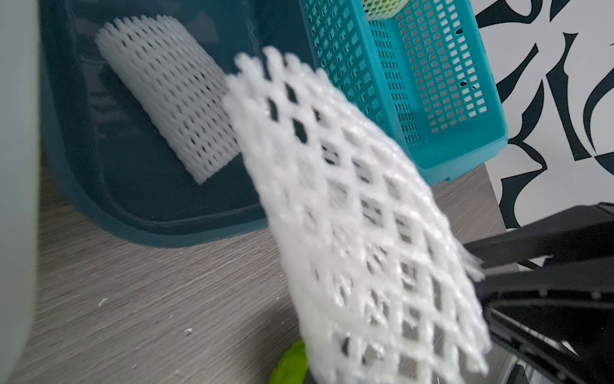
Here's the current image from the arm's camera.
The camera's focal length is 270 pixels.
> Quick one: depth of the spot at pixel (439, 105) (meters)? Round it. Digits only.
0.40
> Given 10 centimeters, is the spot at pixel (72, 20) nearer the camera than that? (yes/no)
No
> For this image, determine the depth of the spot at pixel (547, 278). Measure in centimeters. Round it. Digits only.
9
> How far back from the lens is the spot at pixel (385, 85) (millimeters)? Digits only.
204
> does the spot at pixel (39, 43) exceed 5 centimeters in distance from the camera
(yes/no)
Yes
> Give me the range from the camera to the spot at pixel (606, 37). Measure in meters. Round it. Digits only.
0.41
